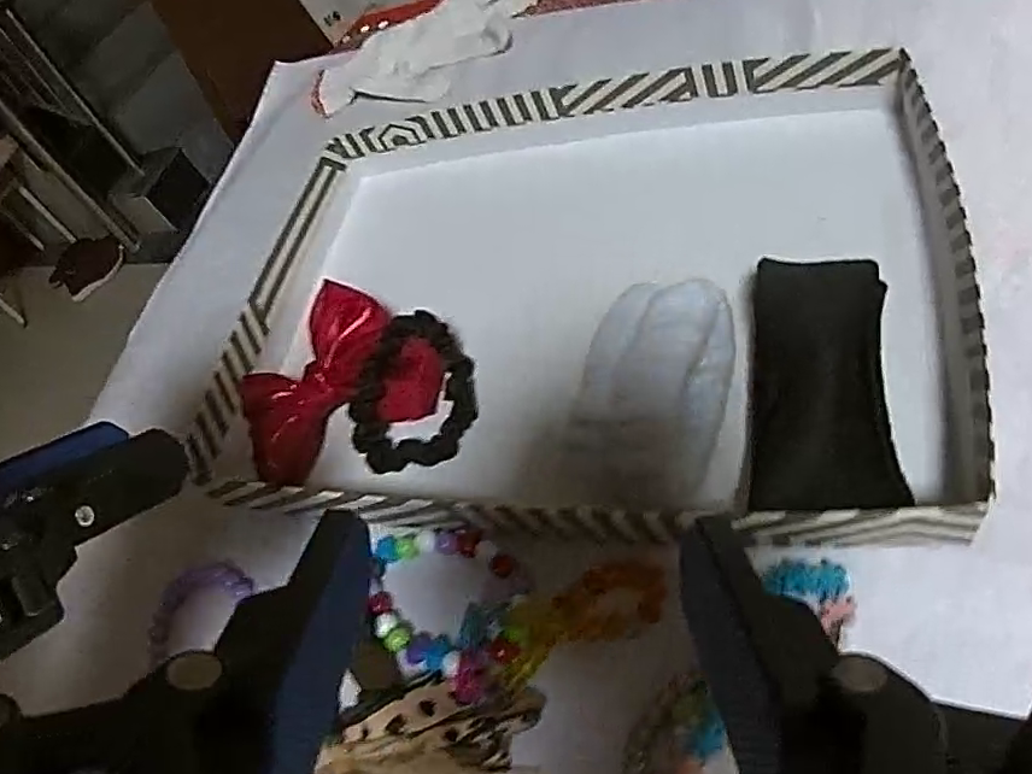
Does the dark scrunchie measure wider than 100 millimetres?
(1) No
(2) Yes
(1) No
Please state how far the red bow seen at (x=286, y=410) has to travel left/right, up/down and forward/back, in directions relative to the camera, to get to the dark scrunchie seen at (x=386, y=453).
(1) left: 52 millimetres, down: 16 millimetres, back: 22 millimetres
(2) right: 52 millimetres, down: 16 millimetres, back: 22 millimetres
(2) right: 52 millimetres, down: 16 millimetres, back: 22 millimetres
